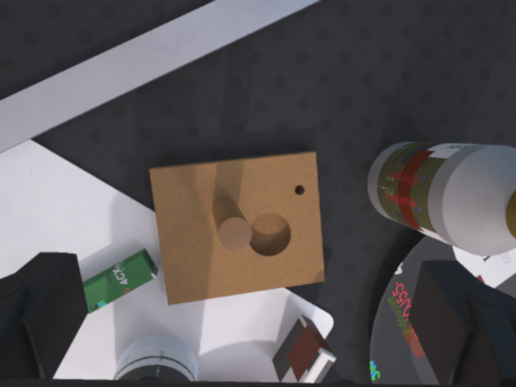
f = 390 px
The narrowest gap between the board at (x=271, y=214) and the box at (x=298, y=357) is 1 inch.
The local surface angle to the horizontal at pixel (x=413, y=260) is 22°.
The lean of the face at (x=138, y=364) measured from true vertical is 0°.
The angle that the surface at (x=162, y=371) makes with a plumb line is 0°.
